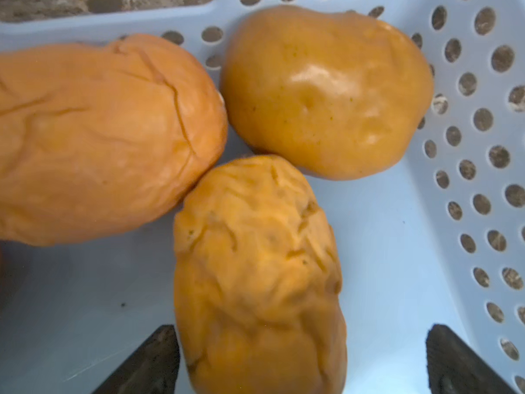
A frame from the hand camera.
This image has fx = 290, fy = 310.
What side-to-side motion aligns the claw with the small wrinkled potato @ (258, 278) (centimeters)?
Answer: 1.2 cm left.
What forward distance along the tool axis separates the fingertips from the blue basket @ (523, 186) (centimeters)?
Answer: Roughly 2.7 cm.
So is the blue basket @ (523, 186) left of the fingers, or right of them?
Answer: Right.
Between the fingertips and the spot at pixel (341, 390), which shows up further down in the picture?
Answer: The spot at pixel (341, 390).
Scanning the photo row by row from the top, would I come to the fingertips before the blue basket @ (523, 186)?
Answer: No.
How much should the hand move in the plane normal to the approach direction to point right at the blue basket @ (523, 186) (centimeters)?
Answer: 7.6 cm right and 3.9 cm up.
